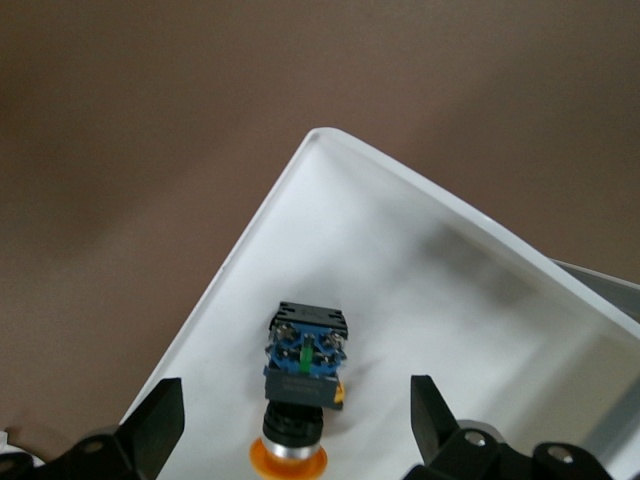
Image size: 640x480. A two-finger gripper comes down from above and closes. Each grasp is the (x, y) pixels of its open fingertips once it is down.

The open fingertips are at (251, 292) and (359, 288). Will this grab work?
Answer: No

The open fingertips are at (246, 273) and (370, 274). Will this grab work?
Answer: No

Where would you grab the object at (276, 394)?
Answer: [[244, 344], [363, 348]]

